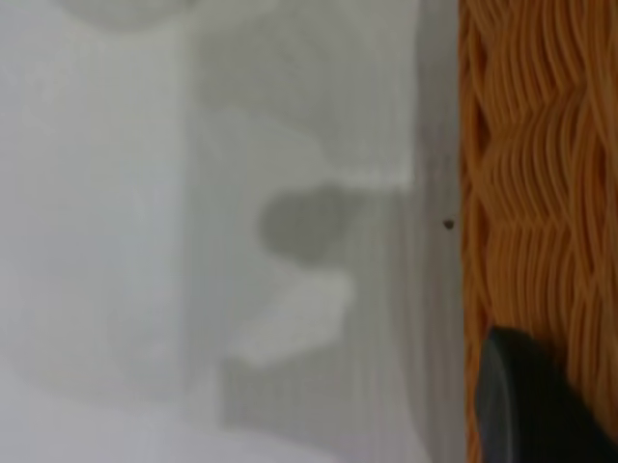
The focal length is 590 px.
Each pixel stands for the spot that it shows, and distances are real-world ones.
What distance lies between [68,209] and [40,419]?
0.280 ft

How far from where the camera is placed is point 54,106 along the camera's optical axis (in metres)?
0.241

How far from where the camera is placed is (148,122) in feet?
0.782

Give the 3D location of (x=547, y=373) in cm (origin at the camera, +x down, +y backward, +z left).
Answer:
(2.4, -10.6, -4.1)

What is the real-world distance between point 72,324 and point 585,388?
0.200m

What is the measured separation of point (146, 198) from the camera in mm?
238

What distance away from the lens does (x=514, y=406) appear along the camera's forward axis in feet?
0.314

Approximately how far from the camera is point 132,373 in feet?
0.778

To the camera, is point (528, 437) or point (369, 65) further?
point (369, 65)

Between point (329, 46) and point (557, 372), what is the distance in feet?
0.541

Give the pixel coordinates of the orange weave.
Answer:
[540, 193]

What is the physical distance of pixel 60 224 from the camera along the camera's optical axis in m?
0.241

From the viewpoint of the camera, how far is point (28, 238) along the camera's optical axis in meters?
0.241

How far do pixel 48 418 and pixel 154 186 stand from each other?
0.338 feet

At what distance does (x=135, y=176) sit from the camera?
239 mm

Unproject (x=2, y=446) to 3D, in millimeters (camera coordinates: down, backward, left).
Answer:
(84, -242, 127)

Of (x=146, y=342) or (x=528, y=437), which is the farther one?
(x=146, y=342)

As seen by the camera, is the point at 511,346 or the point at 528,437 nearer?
the point at 528,437
